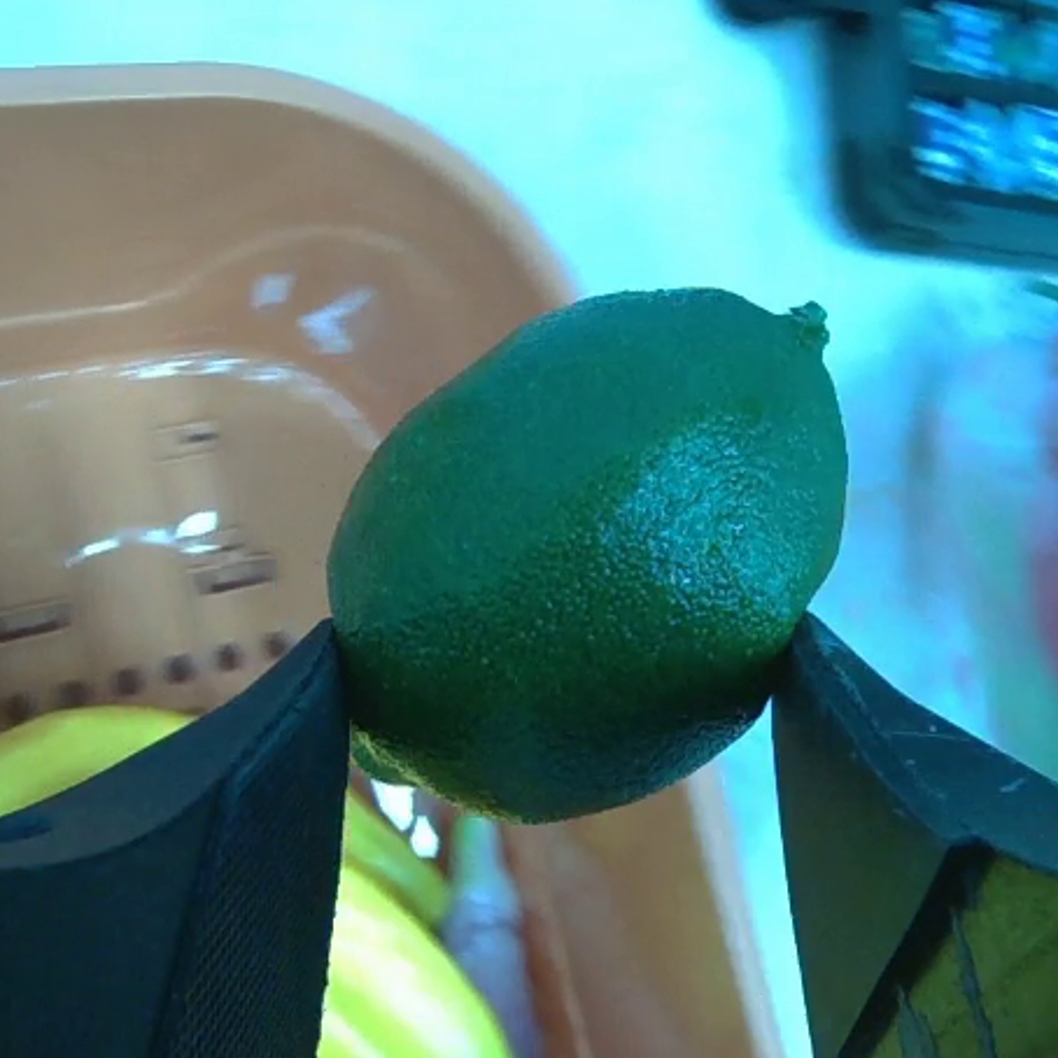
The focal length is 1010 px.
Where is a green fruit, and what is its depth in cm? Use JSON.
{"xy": [588, 541], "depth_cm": 11.5}
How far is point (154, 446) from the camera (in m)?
0.328
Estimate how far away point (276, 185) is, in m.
0.239
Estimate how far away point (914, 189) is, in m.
0.431
